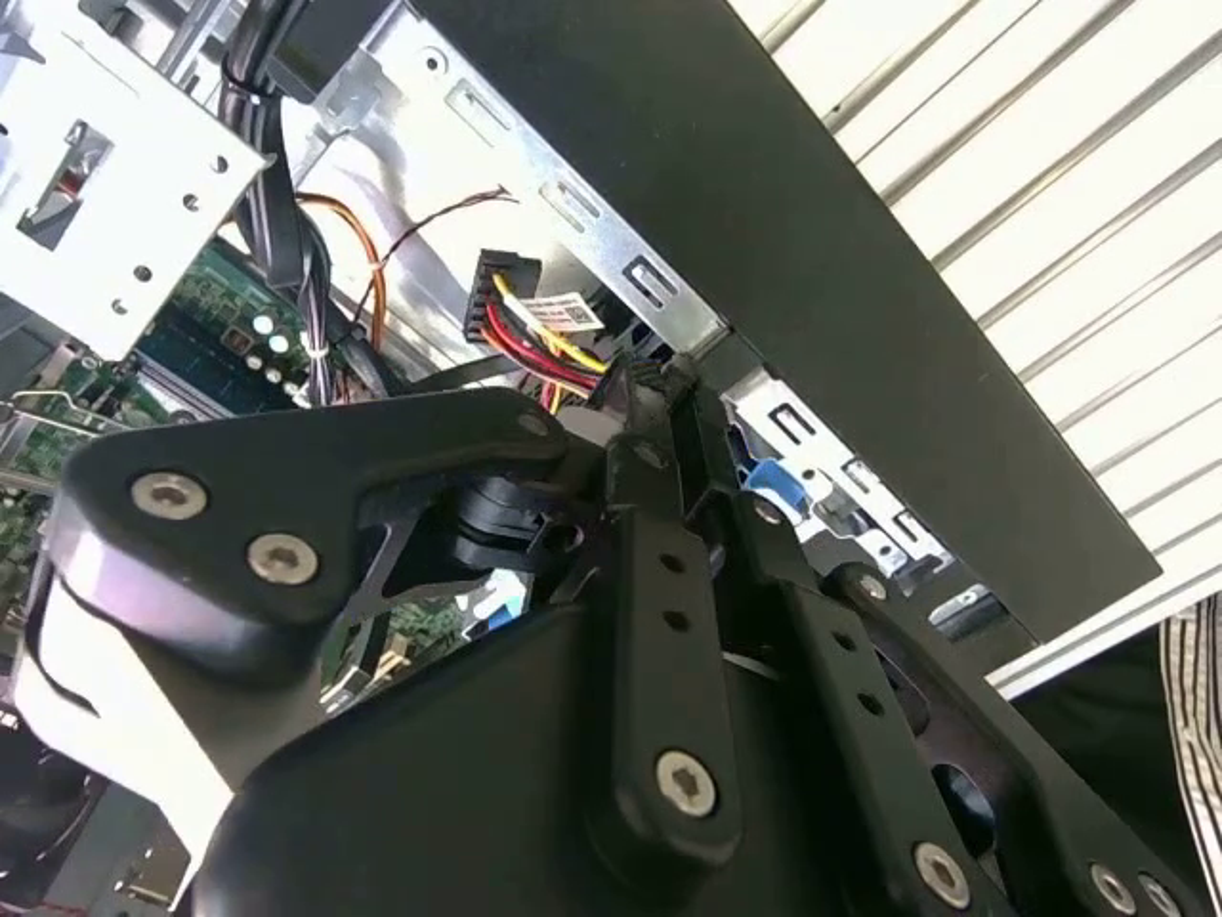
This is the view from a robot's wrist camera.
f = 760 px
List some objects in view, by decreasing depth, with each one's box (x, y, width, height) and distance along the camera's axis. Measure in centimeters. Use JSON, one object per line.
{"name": "green circuit board", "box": [391, 596, 73, 57], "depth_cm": 41.6}
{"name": "green circuit board", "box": [172, 243, 137, 135], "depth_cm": 30.8}
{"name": "orange wire", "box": [296, 193, 94, 157], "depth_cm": 30.0}
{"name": "black cable bundle", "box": [220, 0, 185, 405], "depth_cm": 19.6}

